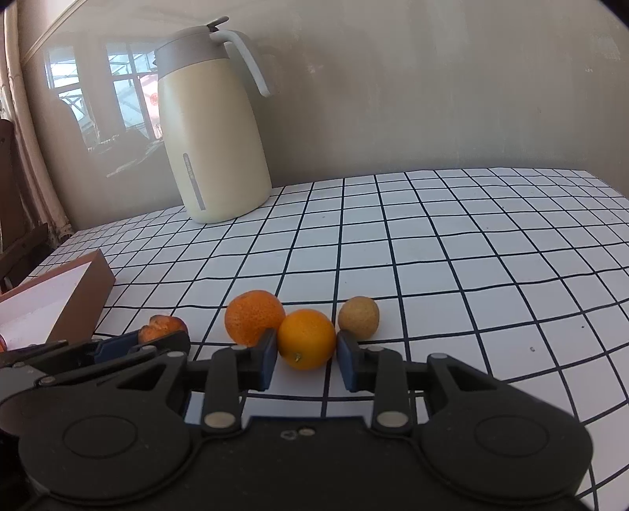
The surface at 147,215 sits 51 centimetres from the camera.
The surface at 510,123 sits 35 centimetres from the camera.
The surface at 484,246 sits 23 centimetres from the camera.
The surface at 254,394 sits 16 centimetres from the camera.
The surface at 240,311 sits 17 centimetres from the camera.
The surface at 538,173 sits 34 centimetres from the camera.
